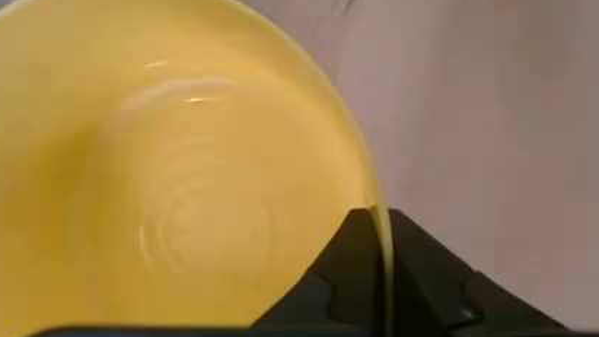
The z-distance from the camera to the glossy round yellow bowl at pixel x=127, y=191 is 5 inches.
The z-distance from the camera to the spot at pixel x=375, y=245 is 3 inches.
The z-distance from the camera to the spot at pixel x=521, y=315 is 2 inches.
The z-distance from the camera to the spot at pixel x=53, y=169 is 5 inches.
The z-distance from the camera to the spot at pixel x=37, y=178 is 5 inches.
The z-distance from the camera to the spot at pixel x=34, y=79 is 5 inches.
